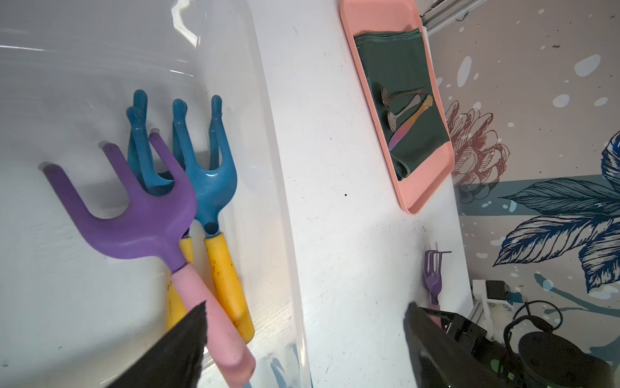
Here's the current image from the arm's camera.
Relative to my fingertips, how far to the side is the pink handle @ [235, 361]? [metres] A rough figure will do. Tell me briefly.
Answer: About 0.05 m to the left.
How far is it, along the gripper's heading, from the fingertips to the pink handle @ [235, 361]? [metres] A rough figure will do. Tell me briefly.
Answer: Roughly 0.03 m.
